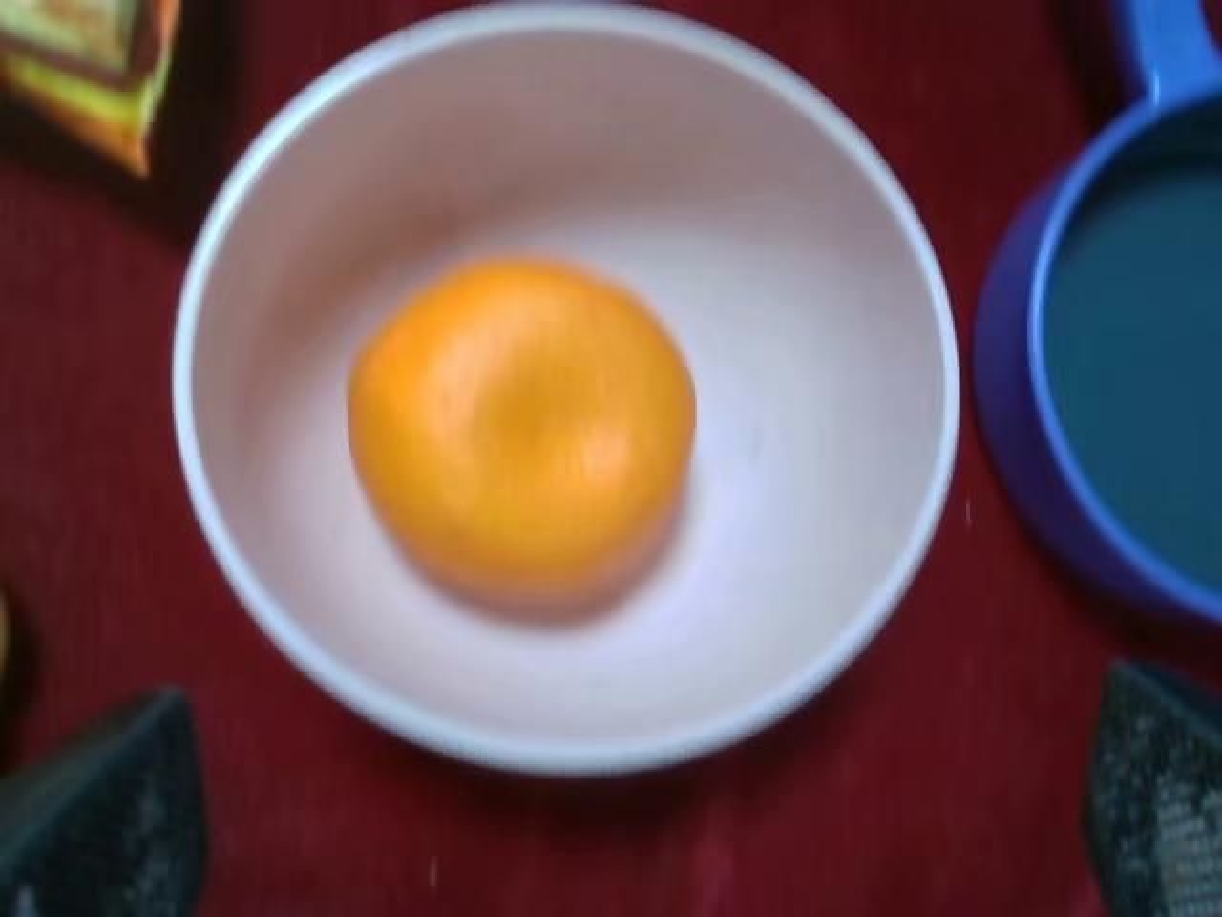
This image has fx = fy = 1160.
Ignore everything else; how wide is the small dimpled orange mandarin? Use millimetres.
My estimate is 70 millimeters.
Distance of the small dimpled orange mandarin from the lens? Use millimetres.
228 millimeters or so.
